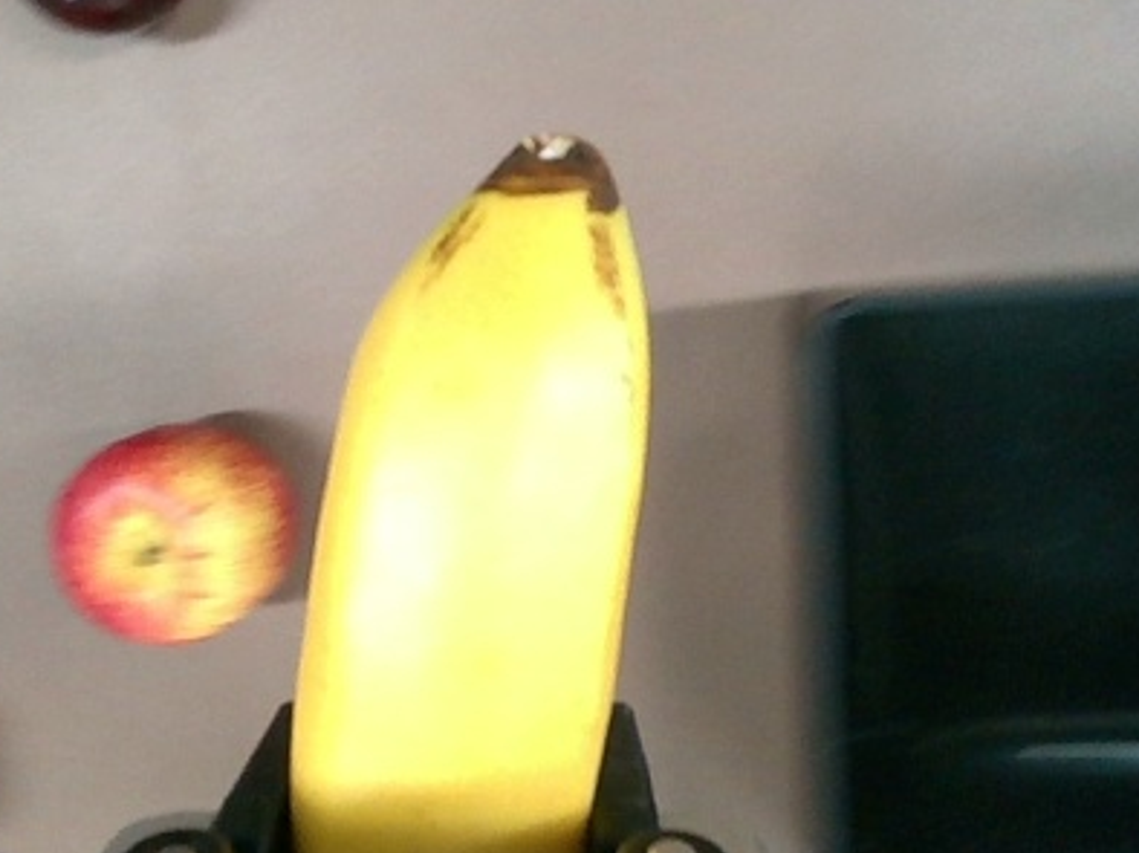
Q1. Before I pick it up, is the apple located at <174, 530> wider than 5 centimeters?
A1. yes

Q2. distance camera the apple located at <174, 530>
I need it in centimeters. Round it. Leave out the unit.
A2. 35

